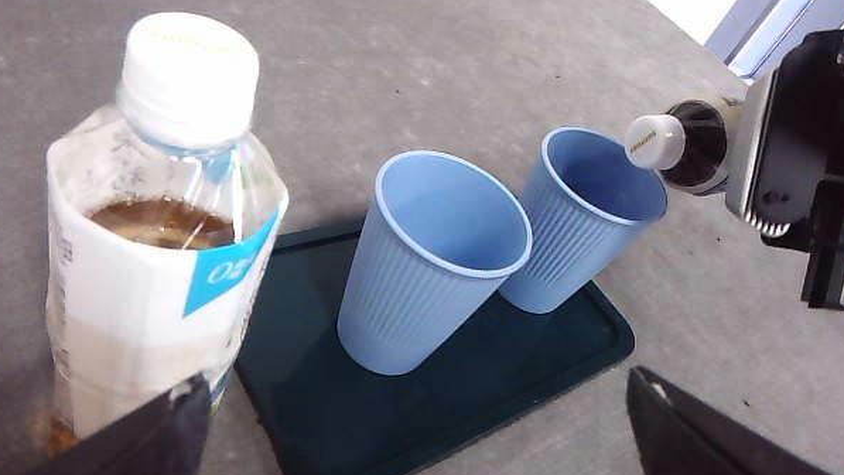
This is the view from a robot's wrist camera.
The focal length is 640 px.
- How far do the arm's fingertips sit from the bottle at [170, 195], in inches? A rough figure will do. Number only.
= 3
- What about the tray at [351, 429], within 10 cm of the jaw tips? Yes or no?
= No.
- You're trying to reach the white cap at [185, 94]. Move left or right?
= left
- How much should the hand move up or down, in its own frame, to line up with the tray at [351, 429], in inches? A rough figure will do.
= 6 down
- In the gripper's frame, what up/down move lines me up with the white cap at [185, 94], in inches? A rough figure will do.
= 2 up
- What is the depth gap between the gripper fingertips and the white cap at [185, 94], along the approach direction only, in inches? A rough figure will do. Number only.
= 2
